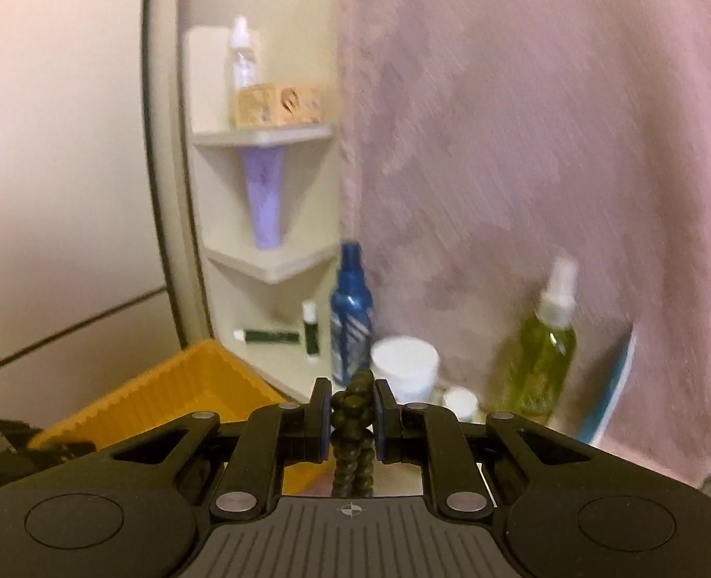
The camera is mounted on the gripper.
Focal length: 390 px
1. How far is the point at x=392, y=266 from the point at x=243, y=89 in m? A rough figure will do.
~0.23 meters
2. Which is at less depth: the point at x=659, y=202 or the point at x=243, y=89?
the point at x=659, y=202
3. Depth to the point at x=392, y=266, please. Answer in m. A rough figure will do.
~0.38 meters
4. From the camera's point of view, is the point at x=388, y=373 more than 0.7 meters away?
no
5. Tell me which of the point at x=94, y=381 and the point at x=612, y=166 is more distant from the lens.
the point at x=94, y=381
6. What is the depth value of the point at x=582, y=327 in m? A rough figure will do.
~0.28 meters
